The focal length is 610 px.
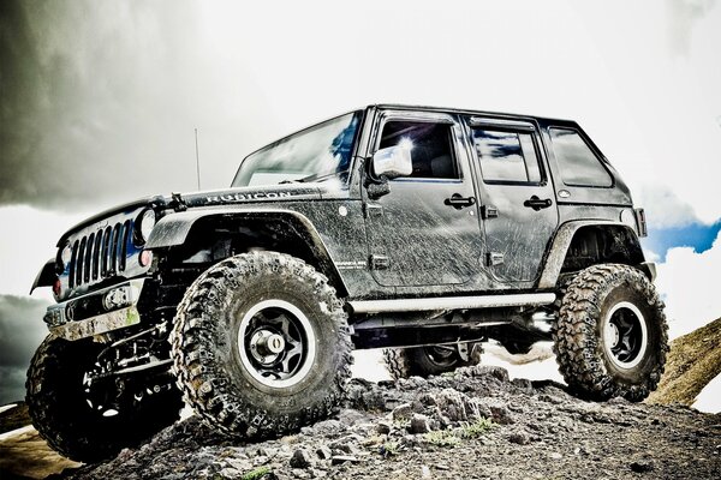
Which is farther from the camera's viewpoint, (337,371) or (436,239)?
(436,239)

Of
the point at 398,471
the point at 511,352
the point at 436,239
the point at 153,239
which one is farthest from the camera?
the point at 511,352

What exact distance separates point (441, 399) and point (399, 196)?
53.5 inches

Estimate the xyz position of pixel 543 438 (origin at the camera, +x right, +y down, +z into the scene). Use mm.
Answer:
(1018, 1105, 3412)

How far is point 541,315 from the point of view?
5.11 metres

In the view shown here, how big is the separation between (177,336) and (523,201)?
2.89 m

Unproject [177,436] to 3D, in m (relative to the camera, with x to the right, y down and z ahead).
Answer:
(-1.15, 1.23, 3.85)

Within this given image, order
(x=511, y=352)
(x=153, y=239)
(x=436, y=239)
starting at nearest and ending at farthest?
(x=153, y=239) < (x=436, y=239) < (x=511, y=352)

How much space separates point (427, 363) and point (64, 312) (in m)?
3.63

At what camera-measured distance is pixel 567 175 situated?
5.21 metres

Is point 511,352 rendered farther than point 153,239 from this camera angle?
Yes

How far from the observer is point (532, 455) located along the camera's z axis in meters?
3.10

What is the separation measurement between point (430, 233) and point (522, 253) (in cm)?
91

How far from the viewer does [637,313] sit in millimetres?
5023

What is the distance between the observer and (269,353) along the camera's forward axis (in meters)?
3.31

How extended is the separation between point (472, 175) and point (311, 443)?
2329mm

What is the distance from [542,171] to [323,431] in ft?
9.53

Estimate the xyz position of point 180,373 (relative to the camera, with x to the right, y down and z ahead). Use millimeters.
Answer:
(-897, 669, 3064)

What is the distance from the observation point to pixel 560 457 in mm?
3094

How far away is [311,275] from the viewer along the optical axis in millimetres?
3473

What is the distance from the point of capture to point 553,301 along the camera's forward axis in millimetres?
4887

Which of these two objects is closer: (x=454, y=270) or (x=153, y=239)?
(x=153, y=239)

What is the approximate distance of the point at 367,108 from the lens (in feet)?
13.9
